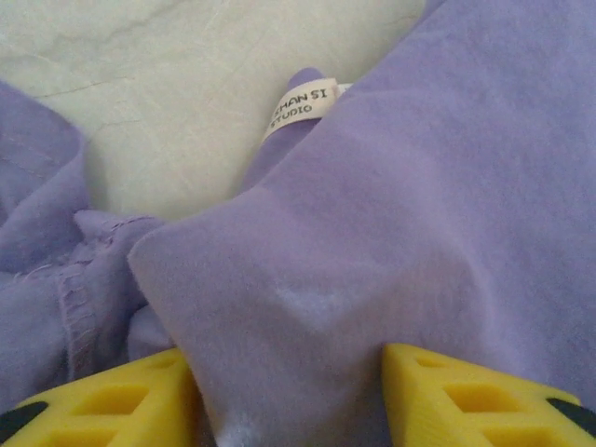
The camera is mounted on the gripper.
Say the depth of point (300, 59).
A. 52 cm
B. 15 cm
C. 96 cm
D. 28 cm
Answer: B
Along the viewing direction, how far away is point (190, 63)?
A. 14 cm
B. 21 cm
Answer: A
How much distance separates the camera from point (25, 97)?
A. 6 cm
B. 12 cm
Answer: B
